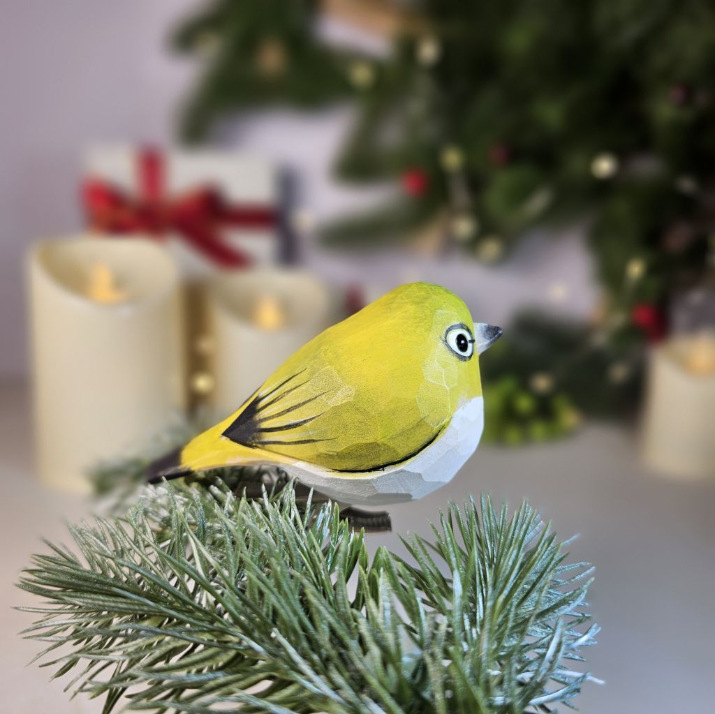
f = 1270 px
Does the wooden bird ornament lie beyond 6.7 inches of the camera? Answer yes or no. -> Yes.
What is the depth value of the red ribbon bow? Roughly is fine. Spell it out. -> Twenty-nine inches.
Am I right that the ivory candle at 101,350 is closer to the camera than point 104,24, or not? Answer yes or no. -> Yes.
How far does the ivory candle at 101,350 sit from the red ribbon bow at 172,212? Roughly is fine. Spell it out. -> Seven inches.
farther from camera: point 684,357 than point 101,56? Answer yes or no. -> No.
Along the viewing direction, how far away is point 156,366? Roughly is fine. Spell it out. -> Twenty-three inches.
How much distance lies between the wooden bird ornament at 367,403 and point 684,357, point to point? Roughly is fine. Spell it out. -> Fourteen inches.
